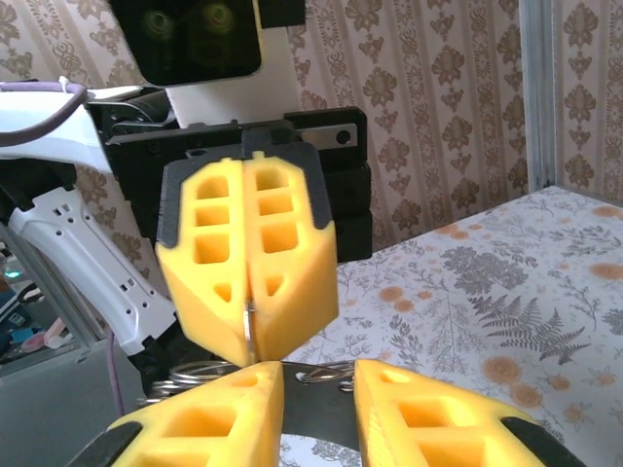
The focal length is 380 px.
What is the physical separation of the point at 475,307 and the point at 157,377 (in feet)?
1.398

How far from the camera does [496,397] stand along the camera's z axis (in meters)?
0.410

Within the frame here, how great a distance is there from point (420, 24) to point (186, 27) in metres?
0.697

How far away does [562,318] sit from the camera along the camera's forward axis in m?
0.478

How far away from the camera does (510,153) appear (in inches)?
32.64

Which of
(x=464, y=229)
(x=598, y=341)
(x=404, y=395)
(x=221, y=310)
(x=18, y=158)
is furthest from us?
(x=464, y=229)

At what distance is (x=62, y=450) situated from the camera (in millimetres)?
523

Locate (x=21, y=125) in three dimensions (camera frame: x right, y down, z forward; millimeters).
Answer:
(-237, -87, 304)

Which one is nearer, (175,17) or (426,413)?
(426,413)

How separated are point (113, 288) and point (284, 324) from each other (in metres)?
0.387

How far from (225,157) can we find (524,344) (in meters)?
0.467

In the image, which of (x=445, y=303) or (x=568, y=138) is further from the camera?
(x=568, y=138)

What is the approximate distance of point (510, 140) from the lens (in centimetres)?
81.7

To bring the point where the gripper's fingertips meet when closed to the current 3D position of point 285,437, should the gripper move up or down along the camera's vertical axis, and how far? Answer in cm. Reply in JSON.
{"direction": "down", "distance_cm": 20.3}

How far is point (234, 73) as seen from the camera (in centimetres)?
12.8

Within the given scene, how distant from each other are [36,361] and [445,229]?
2.842ft

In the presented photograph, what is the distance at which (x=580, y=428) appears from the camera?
35.8 centimetres

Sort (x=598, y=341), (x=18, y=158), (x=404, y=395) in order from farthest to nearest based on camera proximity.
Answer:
1. (x=598, y=341)
2. (x=18, y=158)
3. (x=404, y=395)

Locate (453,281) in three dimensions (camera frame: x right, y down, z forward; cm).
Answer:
(22.3, 7.8, 60.9)

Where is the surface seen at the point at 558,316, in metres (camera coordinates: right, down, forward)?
(0.313, 0.107, 0.483)

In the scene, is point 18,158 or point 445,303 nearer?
point 18,158

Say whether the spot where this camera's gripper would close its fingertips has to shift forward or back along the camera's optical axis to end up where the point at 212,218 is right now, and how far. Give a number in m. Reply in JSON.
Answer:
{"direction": "forward", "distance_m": 0.022}

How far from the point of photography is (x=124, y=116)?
240 millimetres

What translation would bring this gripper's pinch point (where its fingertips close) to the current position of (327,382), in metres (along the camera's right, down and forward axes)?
(0.002, 0.004, 0.007)

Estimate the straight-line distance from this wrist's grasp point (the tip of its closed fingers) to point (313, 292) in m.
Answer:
0.023

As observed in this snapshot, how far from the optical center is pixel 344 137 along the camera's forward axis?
16.0cm

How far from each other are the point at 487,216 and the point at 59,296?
0.844 metres
